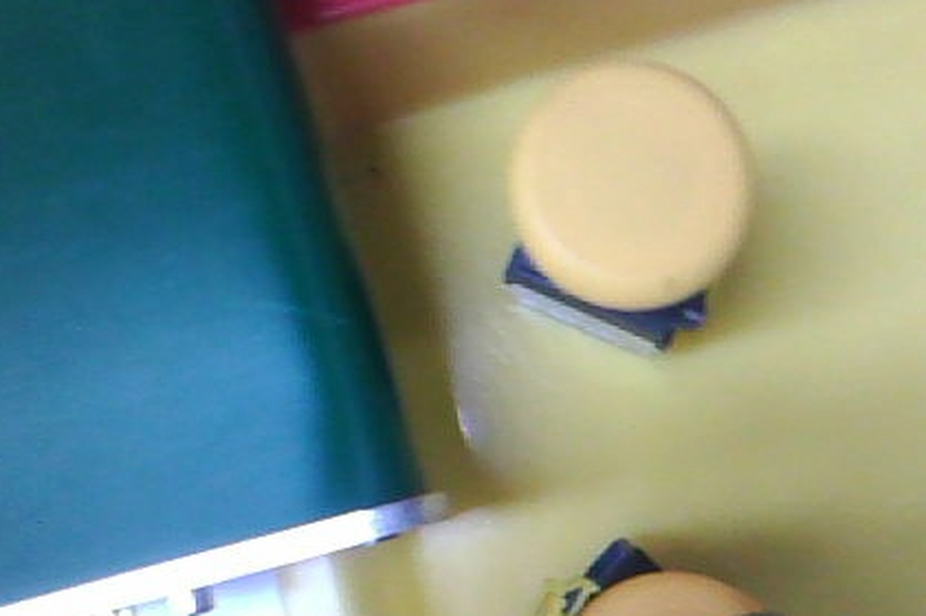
Question: Is it true that the yellow button at (630, 166) is anywhere but the left half of the image?
Answer: Yes.

Question: Suppose two copies of the yellow button at (630, 166) slid sideways at the same speed in opposite directions. Which way, right or left, is the one that exits the photo first going?
Answer: Right.

